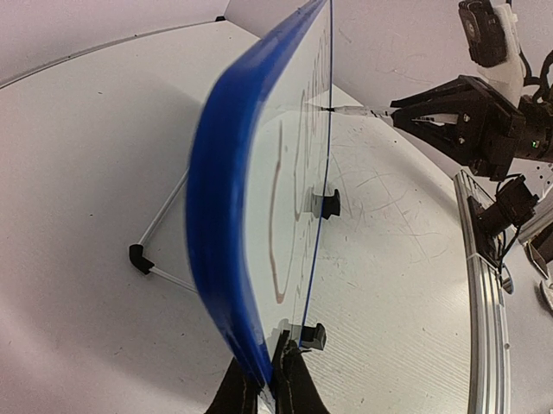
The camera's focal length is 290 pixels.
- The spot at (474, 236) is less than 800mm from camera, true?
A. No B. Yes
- B
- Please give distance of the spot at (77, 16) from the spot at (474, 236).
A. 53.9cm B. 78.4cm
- B
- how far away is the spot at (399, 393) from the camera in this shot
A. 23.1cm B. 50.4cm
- A
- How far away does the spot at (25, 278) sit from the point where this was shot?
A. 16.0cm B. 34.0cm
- A
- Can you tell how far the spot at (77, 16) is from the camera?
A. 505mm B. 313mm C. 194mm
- B
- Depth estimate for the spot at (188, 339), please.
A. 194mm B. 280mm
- A
